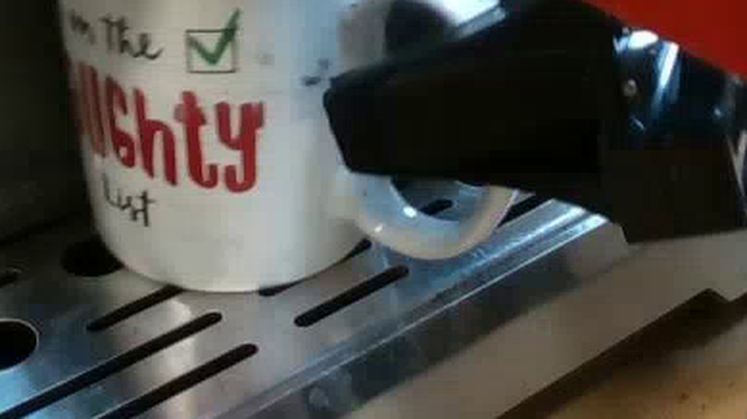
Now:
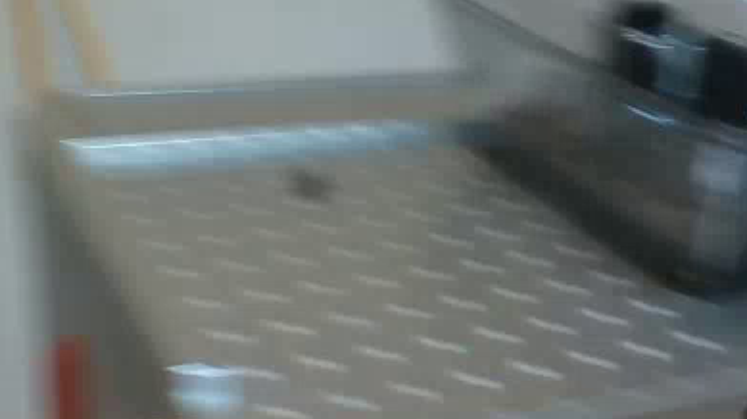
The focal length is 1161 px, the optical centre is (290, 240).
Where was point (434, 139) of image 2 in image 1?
out of view
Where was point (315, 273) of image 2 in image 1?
out of view
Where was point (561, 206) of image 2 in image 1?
out of view
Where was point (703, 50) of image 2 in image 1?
out of view
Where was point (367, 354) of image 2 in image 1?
out of view
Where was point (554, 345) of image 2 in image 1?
out of view
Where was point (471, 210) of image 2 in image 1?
out of view
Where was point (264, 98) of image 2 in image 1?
out of view
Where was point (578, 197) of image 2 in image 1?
out of view
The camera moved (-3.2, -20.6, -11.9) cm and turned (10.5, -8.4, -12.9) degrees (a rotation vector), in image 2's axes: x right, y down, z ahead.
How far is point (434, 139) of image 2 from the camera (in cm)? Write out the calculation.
In image 1: out of view, so can't triangulate
Depth ≈ 44.3 cm
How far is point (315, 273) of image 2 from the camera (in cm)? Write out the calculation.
In image 1: out of view, so can't triangulate
Depth ≈ 33.6 cm
